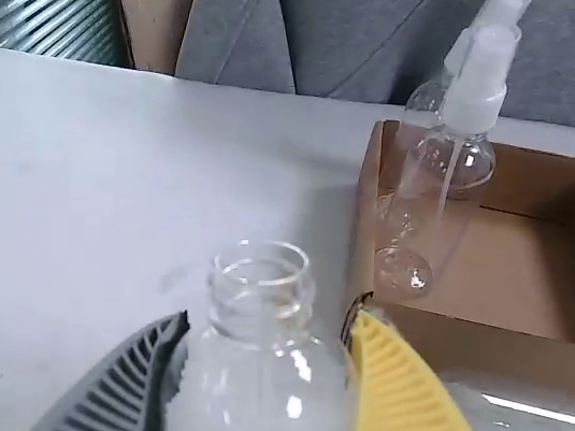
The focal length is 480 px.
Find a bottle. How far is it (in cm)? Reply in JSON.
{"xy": [448, 168], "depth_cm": 22.8}
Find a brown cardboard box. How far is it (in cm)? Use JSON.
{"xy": [503, 311], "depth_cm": 27.7}
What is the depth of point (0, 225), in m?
0.306
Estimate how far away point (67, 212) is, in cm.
31.9
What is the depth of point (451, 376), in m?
0.232
